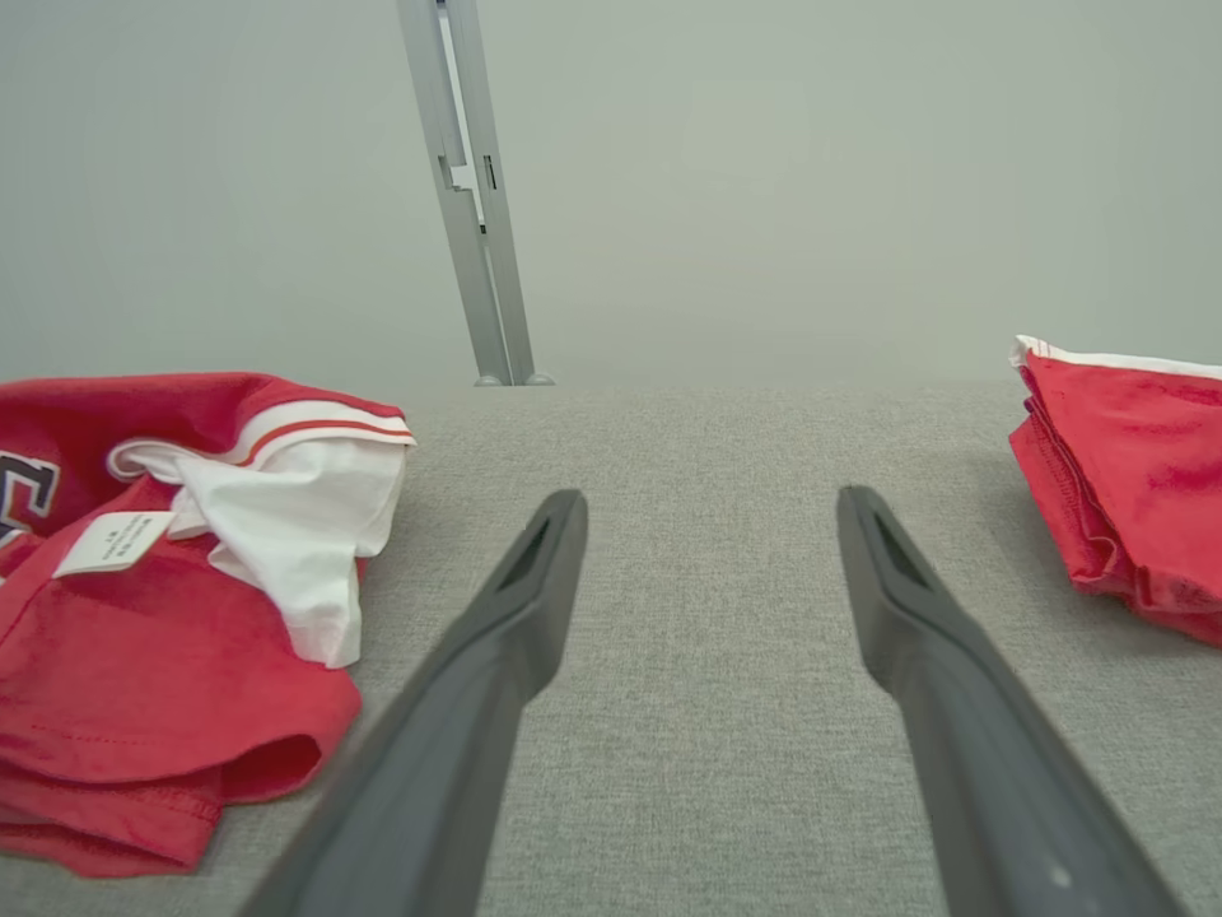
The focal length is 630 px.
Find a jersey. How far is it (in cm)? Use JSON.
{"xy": [105, 613], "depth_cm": 20.1}
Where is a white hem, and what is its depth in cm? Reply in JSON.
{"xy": [1139, 362], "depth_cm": 31.1}
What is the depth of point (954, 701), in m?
0.07
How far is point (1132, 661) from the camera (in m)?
0.24
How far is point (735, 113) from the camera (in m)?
0.68
